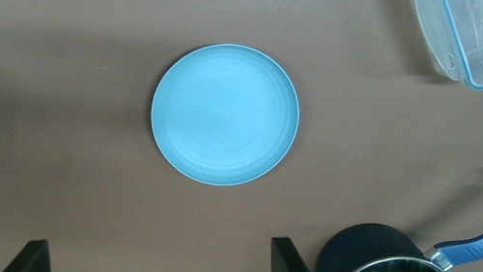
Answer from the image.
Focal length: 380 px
Could you tell me the side and height adjustment to line the gripper up with the blue plate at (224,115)?
A: left by 68 millimeters and up by 5 millimeters B: right by 68 millimeters and up by 5 millimeters
B
how far forward must the claw go to be level with the blue plate
A: 184 millimeters B: 369 millimeters C: 92 millimeters
B
